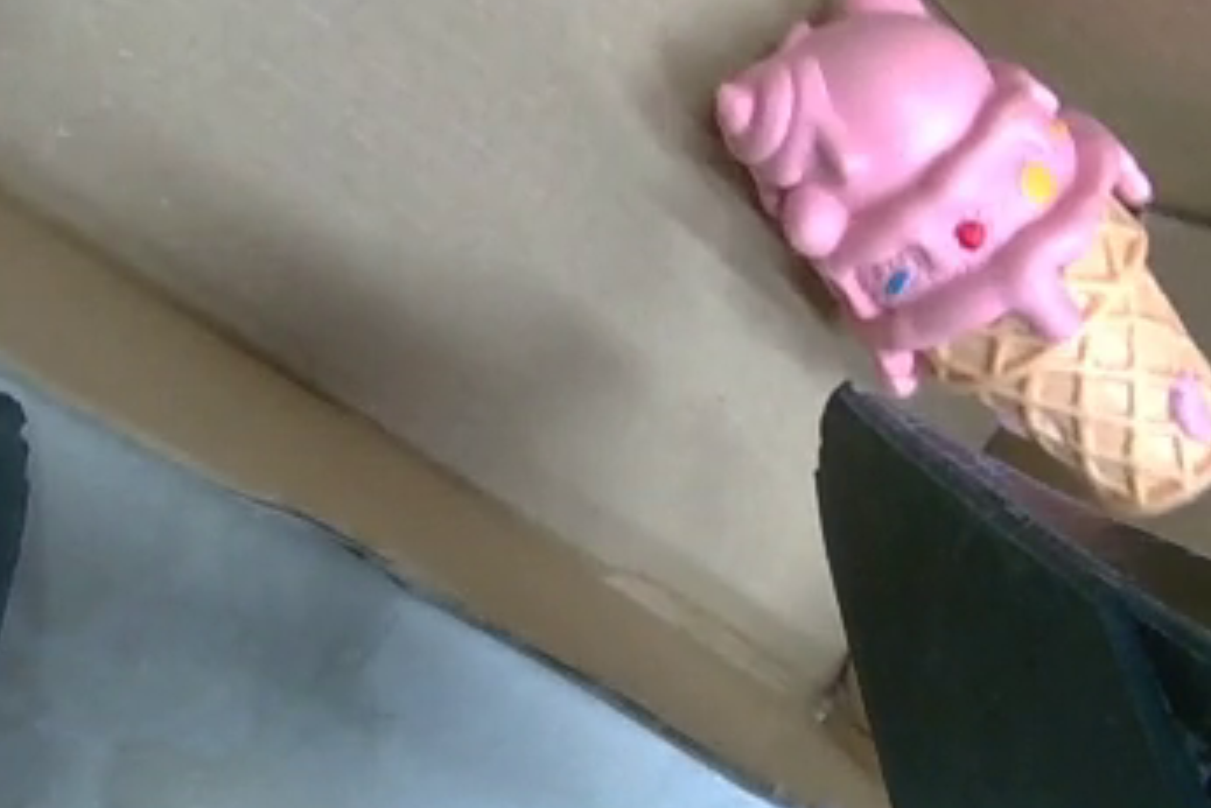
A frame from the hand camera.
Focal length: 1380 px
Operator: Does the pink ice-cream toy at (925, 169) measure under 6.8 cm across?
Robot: yep
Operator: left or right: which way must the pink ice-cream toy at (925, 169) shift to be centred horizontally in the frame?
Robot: left
